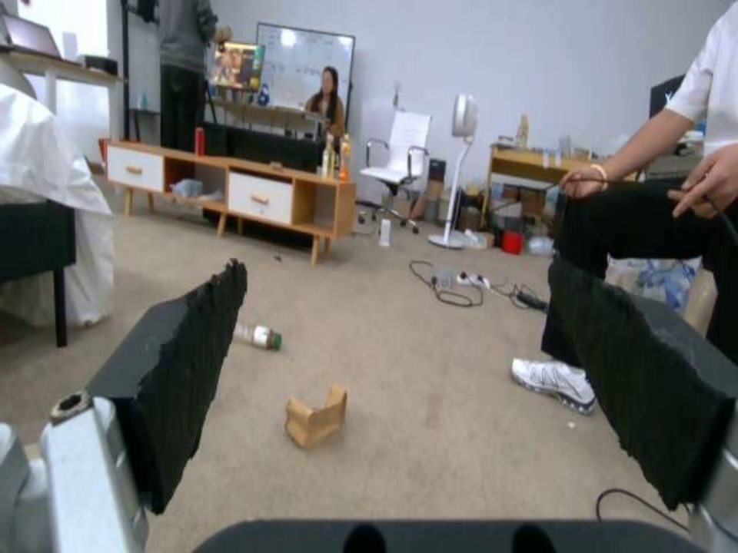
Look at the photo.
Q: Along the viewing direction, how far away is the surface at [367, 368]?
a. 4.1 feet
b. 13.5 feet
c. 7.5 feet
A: a
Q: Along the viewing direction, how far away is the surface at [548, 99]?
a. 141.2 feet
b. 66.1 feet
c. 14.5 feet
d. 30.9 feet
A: c
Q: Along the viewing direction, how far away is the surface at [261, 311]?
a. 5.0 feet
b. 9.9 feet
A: a
